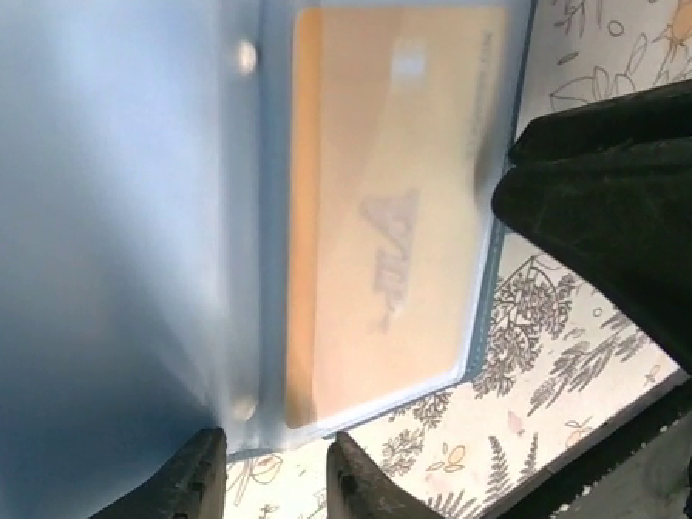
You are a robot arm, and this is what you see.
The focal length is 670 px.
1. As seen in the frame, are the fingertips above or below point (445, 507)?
above
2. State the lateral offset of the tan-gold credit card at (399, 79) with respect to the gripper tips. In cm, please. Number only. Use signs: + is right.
2.6
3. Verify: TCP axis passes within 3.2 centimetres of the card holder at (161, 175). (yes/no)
no
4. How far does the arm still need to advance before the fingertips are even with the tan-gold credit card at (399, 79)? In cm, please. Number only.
4.6
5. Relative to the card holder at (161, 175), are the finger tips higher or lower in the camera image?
lower
